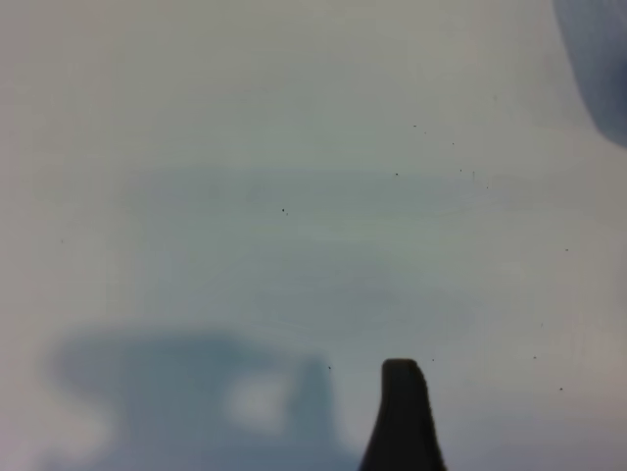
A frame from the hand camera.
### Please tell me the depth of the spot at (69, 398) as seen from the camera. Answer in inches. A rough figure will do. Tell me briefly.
It's 8 in away.

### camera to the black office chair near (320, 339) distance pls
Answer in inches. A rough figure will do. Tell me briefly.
I can't answer that: there isn't a black office chair in the photo.

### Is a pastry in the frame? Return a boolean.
false

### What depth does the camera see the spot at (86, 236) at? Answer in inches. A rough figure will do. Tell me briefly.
8 in or so.

